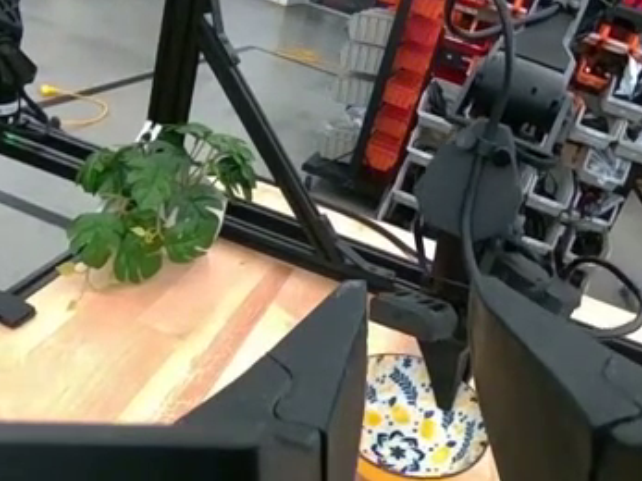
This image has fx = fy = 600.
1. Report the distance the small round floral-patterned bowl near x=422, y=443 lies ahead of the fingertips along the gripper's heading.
Approximately 26.4 centimeters.
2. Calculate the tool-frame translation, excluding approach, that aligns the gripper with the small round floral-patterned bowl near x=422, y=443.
Right 4.0 centimeters; down 27.5 centimeters.
